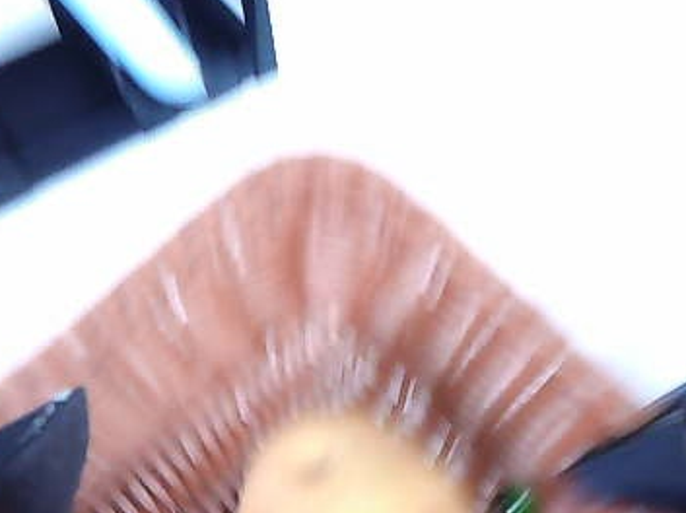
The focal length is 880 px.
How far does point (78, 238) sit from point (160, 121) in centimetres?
9.1

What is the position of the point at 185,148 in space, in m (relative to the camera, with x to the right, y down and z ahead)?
(-0.097, -0.067, 0.549)

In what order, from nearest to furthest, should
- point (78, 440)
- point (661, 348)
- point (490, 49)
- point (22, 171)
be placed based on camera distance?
point (78, 440)
point (661, 348)
point (22, 171)
point (490, 49)

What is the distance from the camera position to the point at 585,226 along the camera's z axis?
1.632ft

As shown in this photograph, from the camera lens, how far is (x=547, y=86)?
1.839ft

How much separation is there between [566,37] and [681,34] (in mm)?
78

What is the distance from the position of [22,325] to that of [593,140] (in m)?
0.346

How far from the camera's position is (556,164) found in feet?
1.721

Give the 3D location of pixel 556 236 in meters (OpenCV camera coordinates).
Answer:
(0.121, -0.012, 0.495)

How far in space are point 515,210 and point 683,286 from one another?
10.1cm

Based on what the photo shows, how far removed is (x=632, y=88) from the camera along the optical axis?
1.826 feet

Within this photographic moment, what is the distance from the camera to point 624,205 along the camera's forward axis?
0.504 meters

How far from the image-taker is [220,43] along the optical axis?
21.77 inches

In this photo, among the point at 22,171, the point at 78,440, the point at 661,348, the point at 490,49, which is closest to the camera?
the point at 78,440

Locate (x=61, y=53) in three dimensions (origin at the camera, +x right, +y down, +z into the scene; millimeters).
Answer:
(-177, -128, 565)

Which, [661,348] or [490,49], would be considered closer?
[661,348]

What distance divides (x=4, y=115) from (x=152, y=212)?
10.9 cm

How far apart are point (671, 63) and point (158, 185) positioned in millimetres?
338

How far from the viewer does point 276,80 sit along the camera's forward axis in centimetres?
57.8

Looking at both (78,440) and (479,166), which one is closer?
(78,440)

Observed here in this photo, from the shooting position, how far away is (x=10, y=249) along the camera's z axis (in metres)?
0.511

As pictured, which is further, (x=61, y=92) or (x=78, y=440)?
(x=61, y=92)

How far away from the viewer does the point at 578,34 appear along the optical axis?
588 millimetres
